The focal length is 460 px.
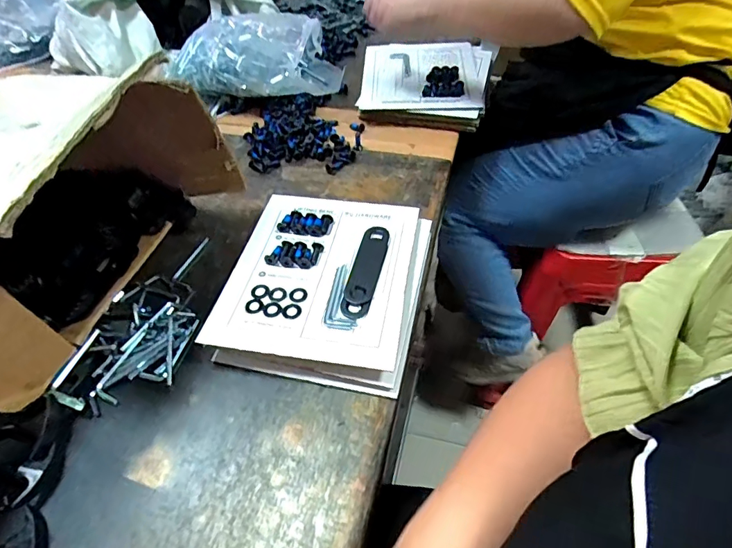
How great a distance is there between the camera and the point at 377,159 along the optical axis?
688 mm

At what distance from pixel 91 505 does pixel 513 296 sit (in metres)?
0.754

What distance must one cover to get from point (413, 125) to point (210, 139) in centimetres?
33.4

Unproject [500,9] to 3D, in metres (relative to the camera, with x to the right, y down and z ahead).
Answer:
(0.176, -0.345, 0.603)

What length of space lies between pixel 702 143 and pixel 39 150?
82.6 cm

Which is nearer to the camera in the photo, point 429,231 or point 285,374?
point 285,374

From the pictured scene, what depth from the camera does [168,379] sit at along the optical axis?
18.23 inches

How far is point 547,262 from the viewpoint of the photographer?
2.872 ft

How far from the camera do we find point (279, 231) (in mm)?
554

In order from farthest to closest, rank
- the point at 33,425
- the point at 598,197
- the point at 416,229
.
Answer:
the point at 598,197 → the point at 416,229 → the point at 33,425

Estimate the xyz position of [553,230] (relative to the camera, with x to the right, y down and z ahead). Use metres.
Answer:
(0.333, -0.078, 0.821)

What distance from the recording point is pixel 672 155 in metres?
0.684

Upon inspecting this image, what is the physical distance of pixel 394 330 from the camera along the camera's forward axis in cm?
44.9

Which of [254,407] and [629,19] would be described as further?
[629,19]

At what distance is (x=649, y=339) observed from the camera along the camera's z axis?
0.230 meters

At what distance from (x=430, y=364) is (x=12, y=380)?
0.811 metres

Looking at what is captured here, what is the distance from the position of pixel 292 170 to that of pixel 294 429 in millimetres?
385

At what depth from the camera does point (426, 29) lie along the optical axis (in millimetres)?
830

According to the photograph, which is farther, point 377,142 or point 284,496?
point 377,142

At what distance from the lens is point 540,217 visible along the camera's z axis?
0.807 m

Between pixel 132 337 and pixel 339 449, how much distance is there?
25.1 cm

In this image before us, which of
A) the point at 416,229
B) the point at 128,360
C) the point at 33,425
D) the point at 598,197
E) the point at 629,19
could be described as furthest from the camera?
the point at 598,197

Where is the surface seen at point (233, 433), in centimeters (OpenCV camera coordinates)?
(-12.3, 14.8, 42.9)
